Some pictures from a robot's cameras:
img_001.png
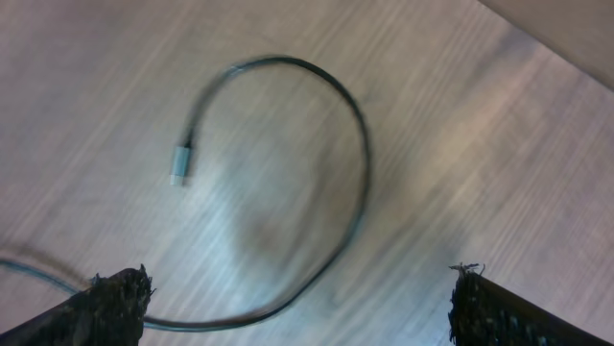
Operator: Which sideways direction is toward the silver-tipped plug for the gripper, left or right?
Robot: left
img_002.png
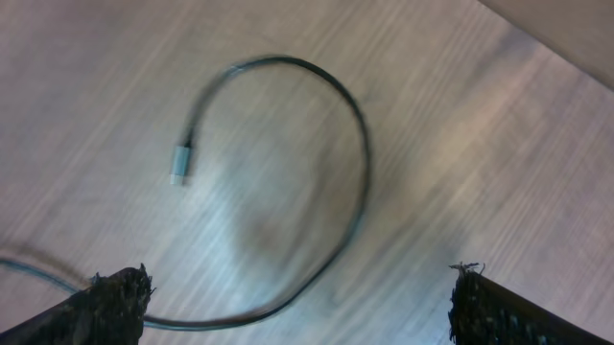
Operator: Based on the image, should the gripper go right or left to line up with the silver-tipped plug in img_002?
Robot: left
